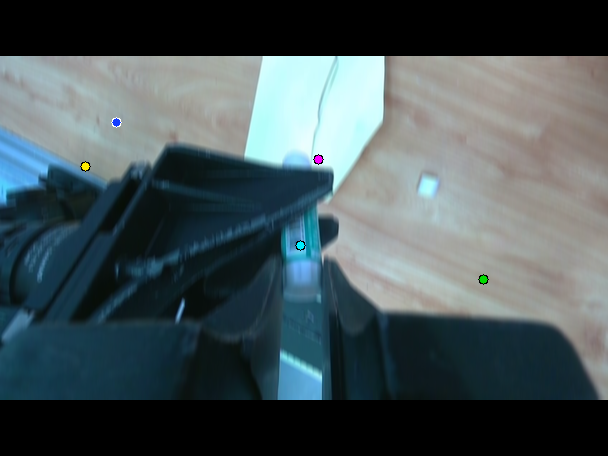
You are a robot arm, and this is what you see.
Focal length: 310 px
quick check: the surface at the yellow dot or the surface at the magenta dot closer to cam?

The surface at the magenta dot.

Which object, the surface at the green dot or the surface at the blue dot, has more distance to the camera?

The surface at the blue dot.

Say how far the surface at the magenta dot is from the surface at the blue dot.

31.1 cm.

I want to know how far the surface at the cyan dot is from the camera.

13.5 cm.

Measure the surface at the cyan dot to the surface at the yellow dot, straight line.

50.7 cm.

